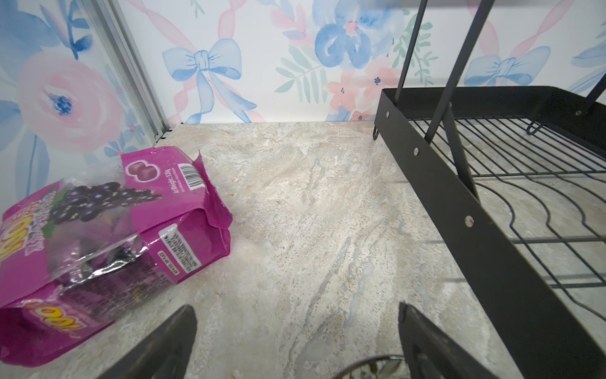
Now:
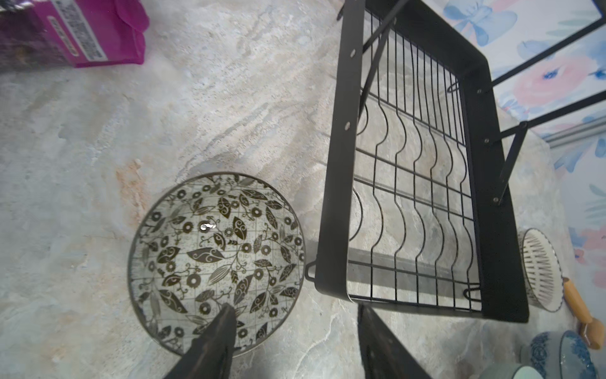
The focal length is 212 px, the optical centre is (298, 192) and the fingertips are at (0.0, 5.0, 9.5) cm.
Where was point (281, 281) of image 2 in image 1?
out of view
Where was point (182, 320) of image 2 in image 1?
out of view
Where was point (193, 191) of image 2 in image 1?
out of view
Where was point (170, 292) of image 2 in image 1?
out of view
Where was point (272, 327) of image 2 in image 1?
out of view
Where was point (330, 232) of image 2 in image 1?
out of view
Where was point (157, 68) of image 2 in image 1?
[241, 252]
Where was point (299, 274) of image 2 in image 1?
out of view
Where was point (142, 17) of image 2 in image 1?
[226, 216]
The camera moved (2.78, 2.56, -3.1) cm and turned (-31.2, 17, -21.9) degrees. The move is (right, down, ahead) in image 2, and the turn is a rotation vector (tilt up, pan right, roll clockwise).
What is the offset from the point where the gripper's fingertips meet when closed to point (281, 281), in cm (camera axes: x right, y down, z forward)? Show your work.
In image 1: out of view, so can't triangulate
Depth by eye ≈ 18.0 cm
Right of the camera ≈ -1.4 cm
Down from the camera ≈ 7.0 cm
From the fingertips = (right, down, depth) - fingertips = (-1.4, 7.0, 18.0) - (0.0, 5.0, 9.5) = (-1.4, 2.0, 8.5) cm
Is that point where the fingertips would close? no
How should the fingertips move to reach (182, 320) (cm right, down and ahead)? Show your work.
In image 1: out of view, so can't triangulate
Depth by eye ≈ 14.9 cm
Right of the camera ≈ -8.1 cm
Down from the camera ≈ 8.4 cm
From the fingertips = (right, down, depth) - fingertips = (-8.1, 8.4, 14.9) - (0.0, 5.0, 9.5) = (-8.1, 3.4, 5.4) cm
Is that point where the fingertips would close? no
